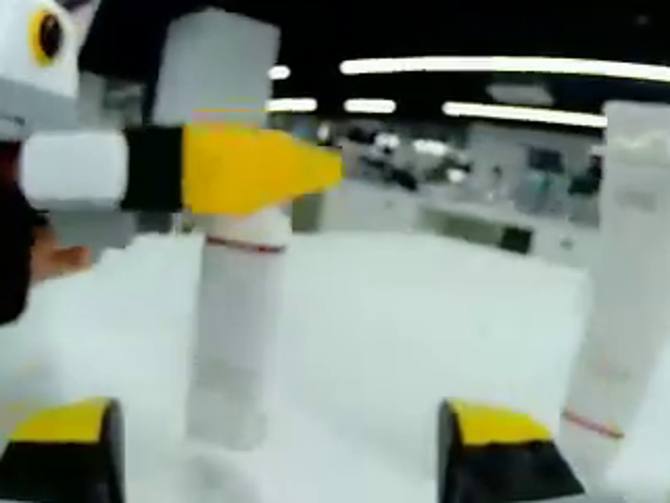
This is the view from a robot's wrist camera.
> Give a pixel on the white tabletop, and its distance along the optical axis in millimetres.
(337, 339), 348 millimetres
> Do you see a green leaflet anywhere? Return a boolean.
false
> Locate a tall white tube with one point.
(633, 272)
